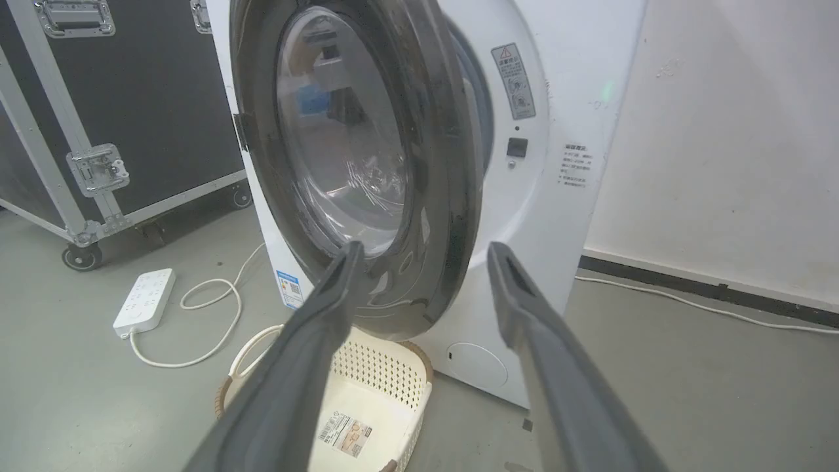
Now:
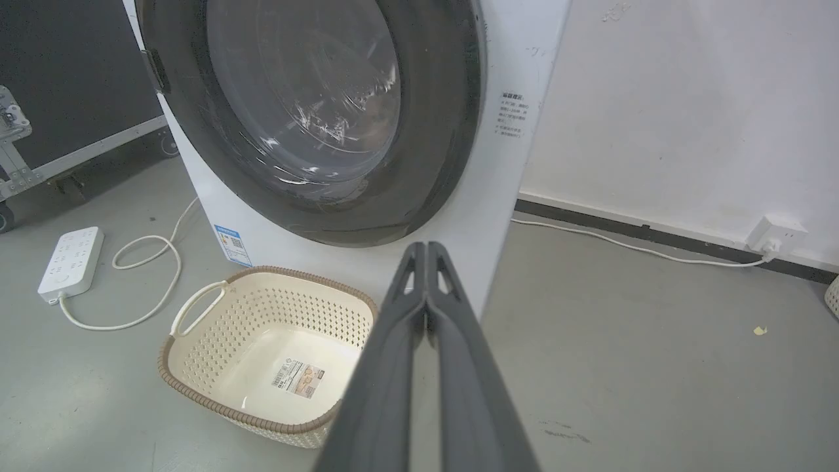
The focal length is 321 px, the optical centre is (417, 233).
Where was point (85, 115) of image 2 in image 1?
[175, 171]
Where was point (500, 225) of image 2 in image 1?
[564, 279]
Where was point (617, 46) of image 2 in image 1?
[675, 99]
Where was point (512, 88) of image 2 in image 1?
[575, 140]
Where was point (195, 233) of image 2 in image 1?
[256, 277]
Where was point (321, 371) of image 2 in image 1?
[368, 428]
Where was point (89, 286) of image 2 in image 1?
[158, 323]
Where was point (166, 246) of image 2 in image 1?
[230, 290]
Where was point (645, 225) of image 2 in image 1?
[722, 285]
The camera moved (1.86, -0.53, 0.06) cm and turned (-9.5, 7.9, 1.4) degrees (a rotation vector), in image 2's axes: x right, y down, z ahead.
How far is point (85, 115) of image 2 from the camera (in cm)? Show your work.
Match in image 1: (175, 171)
Lens distortion: too large to triangulate
Estimated depth ≈ 89.8 cm
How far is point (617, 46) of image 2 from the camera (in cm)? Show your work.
Match in image 1: (675, 99)
Lens distortion: too large to triangulate
Estimated depth ≈ 70.3 cm
